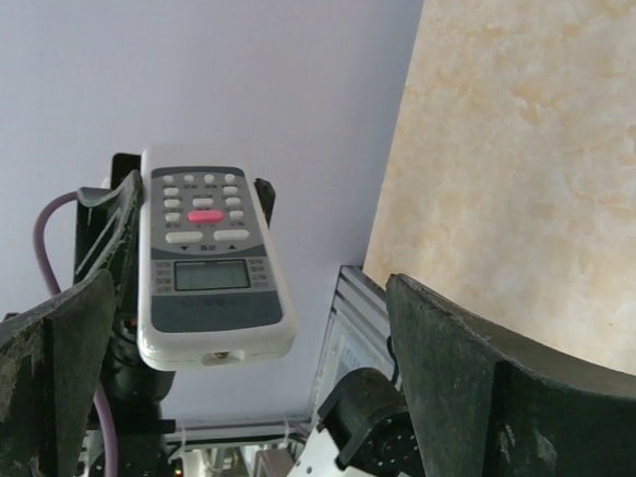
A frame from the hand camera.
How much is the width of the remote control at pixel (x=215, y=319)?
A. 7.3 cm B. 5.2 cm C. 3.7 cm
B
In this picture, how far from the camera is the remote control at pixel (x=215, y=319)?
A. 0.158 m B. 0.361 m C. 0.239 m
A
